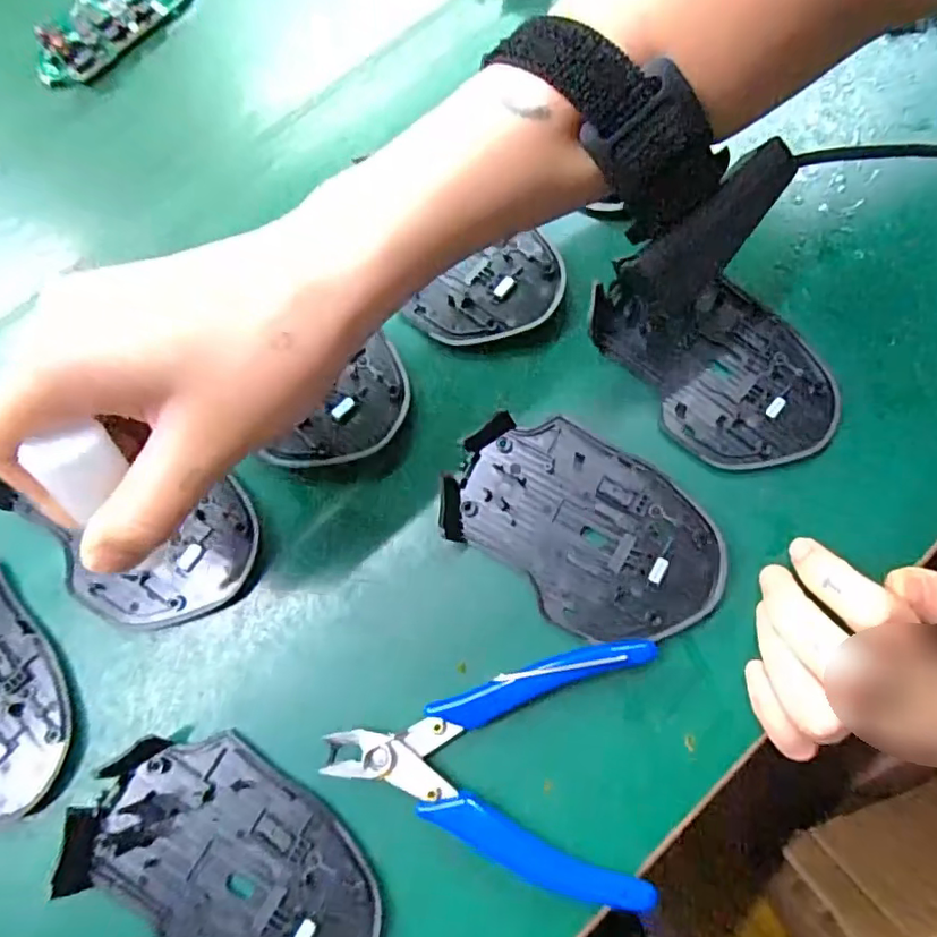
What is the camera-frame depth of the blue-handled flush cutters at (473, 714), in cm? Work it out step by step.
Opposite edges: (326, 739), (657, 902)
Actual size across the view ≈ 13.8 cm
Apparent size = √((657 - 326)² + (902 - 739)²) = 369 px
Focal length ≈ 650 px
Depth = focal length × actual size / apparent size = 650 × 13.8 / 369 = 24.3 cm
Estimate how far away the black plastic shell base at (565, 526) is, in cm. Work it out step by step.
Opposite edges: (467, 437), (698, 624)
Actual size across the view ≈ 12.2 cm
Apparent size = √((698 - 467)² + (624 - 437)²) = 297 px
Depth = focal length × actual size / apparent size = 650 × 12.2 / 297 = 26.7 cm
